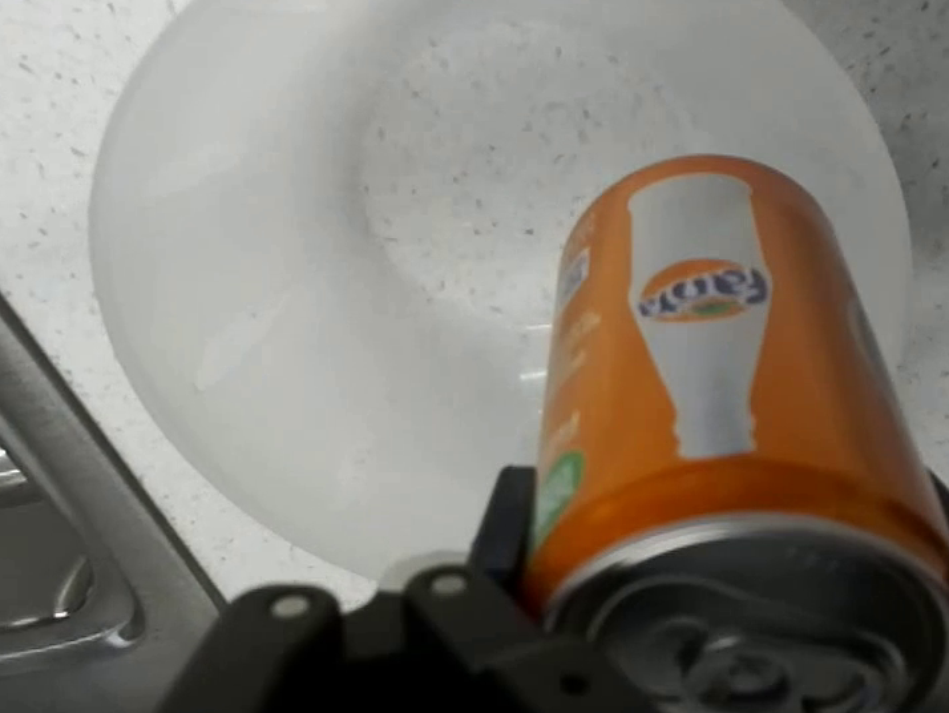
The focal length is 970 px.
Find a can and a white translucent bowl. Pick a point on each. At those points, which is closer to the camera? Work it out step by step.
Can: pixel (744, 556), depth ~ 12.0 cm
White translucent bowl: pixel (395, 97), depth ~ 29.5 cm
Compare the depths: 12.0 < 29.5
Closer: can
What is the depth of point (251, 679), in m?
0.102
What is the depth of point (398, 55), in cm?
28.7
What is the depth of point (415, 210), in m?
0.318
